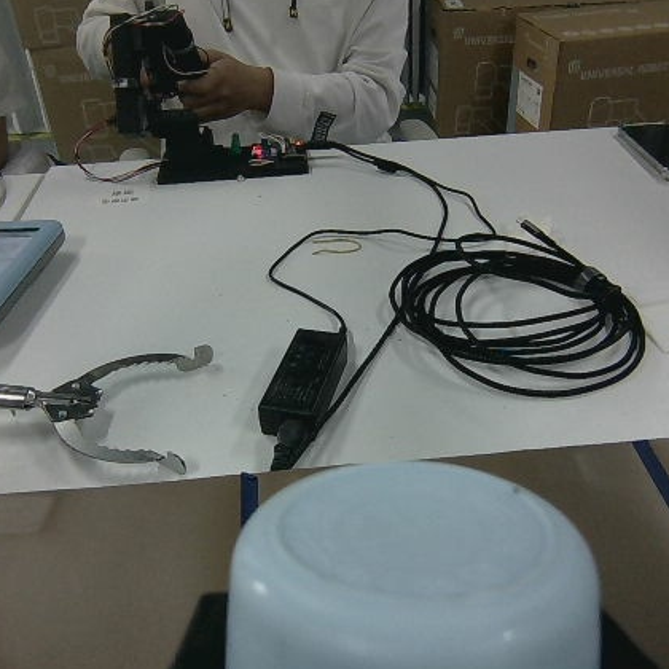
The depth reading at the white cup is 0.101 m.
